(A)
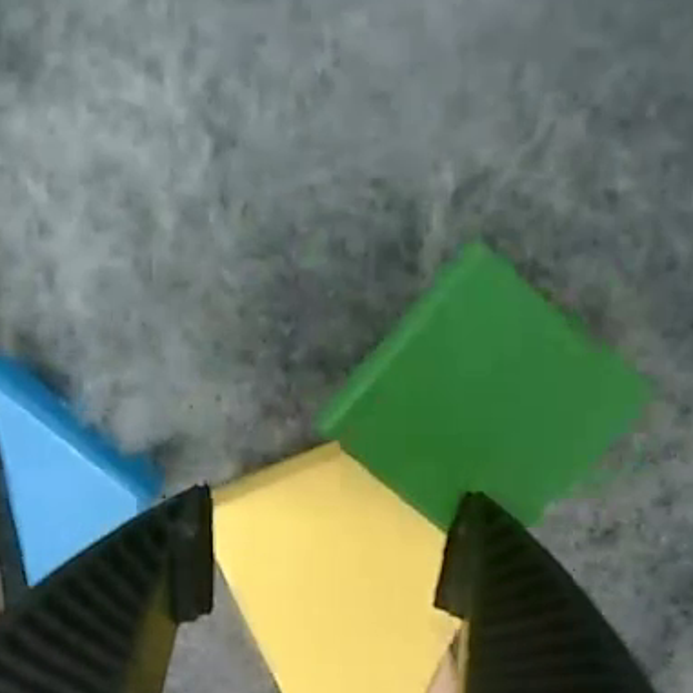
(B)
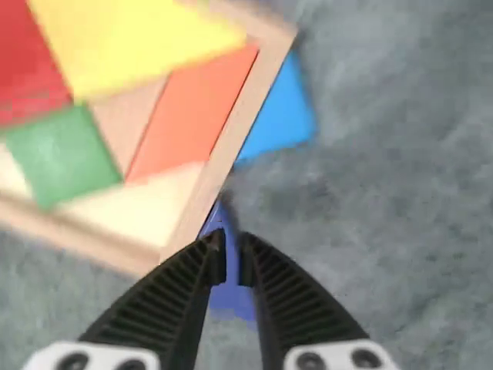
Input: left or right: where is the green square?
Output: left
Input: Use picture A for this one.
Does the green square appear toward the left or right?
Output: right
